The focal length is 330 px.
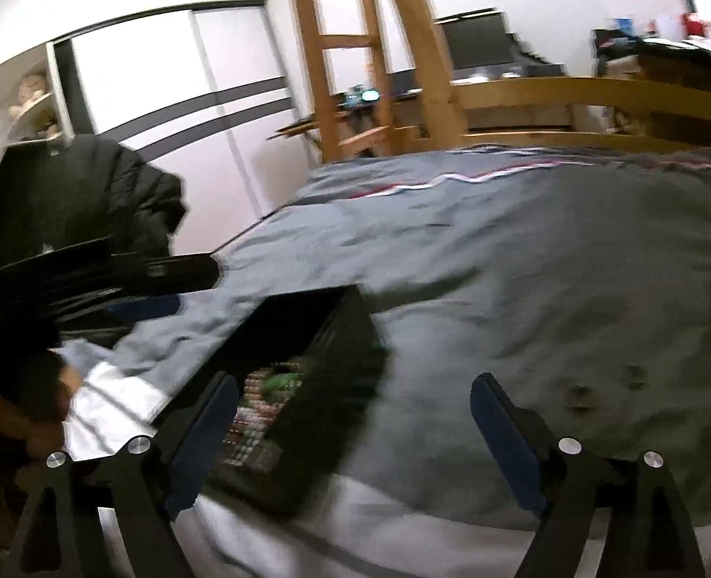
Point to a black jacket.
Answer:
(88, 187)

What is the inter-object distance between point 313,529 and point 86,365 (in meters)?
1.01

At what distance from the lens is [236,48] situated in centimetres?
193.1

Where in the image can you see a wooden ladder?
(356,52)

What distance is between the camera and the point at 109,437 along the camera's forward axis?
0.26 metres

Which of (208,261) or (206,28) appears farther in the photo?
(206,28)

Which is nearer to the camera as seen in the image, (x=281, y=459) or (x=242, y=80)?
(x=281, y=459)

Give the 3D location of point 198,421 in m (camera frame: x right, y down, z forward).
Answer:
(-0.045, 0.038, 0.083)

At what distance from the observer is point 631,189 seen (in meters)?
0.32

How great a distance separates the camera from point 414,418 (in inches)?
8.68

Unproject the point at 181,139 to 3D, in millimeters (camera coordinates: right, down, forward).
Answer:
(-1123, -965, 1772)

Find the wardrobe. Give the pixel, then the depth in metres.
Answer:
[168,95], 1.623 metres

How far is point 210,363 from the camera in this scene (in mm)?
259

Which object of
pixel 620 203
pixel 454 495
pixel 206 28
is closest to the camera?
pixel 454 495

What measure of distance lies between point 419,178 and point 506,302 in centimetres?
36.3

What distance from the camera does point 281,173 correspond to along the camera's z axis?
8.206ft

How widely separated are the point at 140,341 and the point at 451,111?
869 mm

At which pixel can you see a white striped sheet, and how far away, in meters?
(356, 562), 0.144 meters

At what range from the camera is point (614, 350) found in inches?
8.10

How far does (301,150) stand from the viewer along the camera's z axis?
2.64 metres

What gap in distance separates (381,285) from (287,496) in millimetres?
234
